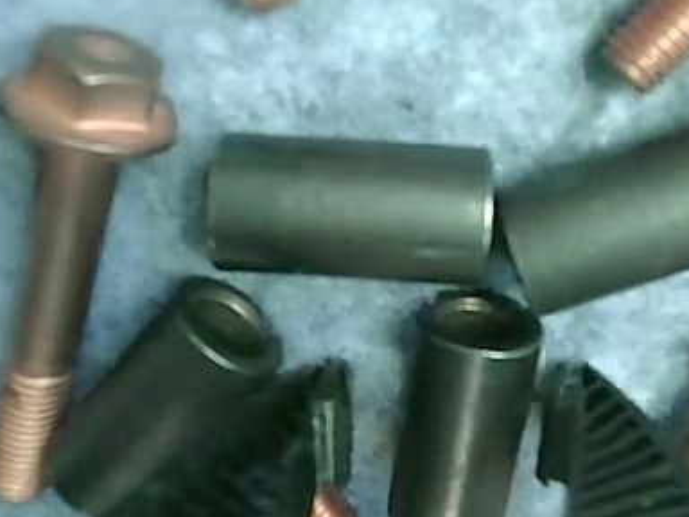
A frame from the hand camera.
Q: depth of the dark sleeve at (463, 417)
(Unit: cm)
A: Its depth is about 10.5 cm.
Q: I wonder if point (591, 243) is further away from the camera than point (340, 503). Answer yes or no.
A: No
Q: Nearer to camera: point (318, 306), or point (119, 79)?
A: Closer: point (119, 79)
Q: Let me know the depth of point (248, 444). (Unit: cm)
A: It's about 10.2 cm away.
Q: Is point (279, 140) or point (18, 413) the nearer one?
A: Point (279, 140) is nearer.
